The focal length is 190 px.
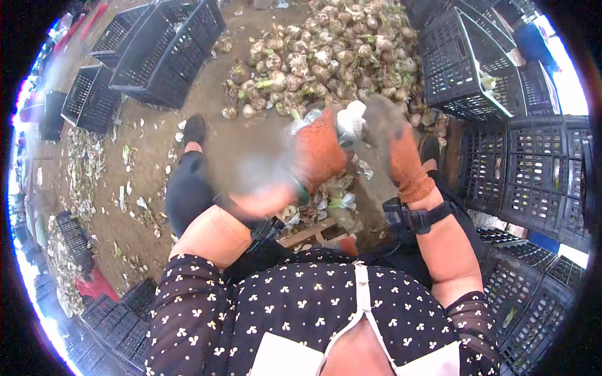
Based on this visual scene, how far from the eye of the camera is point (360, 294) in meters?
0.180

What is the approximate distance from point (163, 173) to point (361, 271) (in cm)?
74.8

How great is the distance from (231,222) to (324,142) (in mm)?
156

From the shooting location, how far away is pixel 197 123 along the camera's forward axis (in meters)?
0.589

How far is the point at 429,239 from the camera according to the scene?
226mm

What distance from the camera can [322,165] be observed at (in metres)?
0.250

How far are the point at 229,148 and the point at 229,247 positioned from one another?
485 millimetres

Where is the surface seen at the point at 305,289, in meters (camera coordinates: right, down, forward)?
(0.003, 0.109, 0.182)

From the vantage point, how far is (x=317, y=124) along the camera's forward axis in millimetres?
255

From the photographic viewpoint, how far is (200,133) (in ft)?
1.947

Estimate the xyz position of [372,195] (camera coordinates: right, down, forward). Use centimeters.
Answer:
(23.6, 3.5, 62.2)

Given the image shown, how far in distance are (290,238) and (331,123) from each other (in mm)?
449

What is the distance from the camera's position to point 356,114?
25.7 centimetres

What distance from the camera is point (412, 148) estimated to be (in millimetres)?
221

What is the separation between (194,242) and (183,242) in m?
0.018

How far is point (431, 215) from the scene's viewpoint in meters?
0.216

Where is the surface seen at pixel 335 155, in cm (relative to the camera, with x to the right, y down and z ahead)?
(4.3, -4.1, 25.5)
